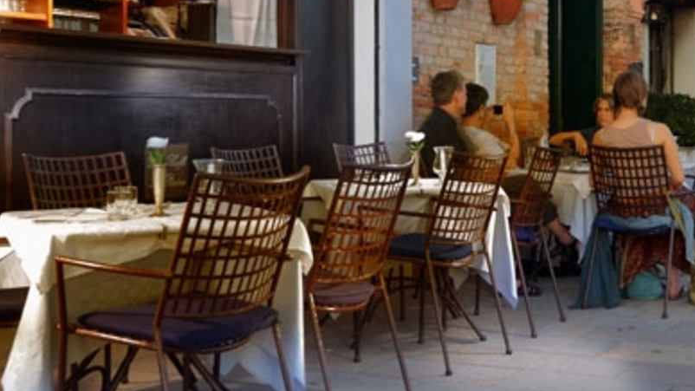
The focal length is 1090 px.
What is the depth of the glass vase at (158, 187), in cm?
422.3
